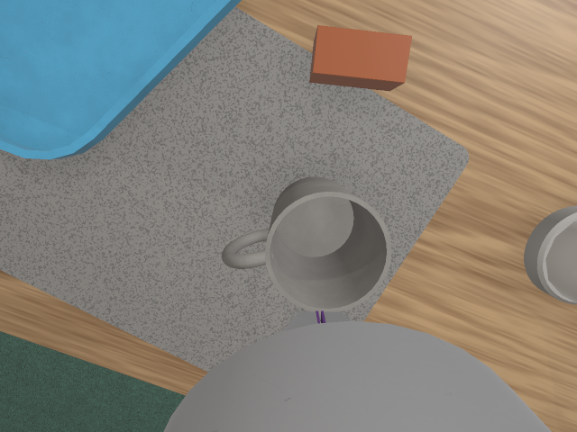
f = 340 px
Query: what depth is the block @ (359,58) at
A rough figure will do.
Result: 255 millimetres
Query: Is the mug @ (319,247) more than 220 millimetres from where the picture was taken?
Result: Yes
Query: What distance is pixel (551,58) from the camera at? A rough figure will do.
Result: 292 millimetres
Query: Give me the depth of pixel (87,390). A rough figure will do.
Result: 1414 millimetres
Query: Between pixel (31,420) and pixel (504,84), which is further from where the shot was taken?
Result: Pixel (31,420)
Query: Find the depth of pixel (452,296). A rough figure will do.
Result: 333 millimetres
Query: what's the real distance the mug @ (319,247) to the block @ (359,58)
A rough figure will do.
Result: 160 millimetres
